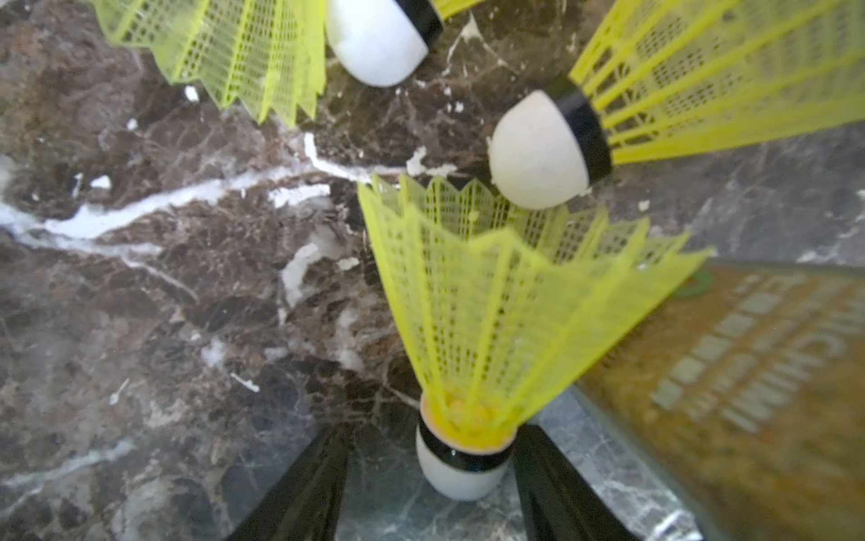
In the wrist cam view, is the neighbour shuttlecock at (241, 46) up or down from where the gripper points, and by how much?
up by 4.1 inches
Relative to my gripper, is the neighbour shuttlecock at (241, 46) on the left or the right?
left
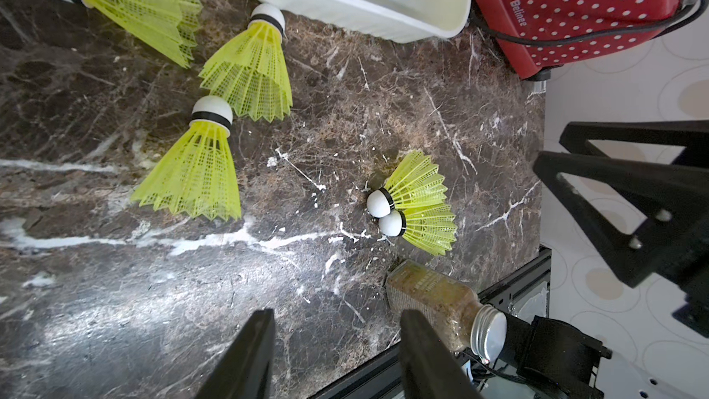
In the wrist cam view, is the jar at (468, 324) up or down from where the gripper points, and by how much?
down by 6.2 inches
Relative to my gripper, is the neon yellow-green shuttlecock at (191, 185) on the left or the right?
left
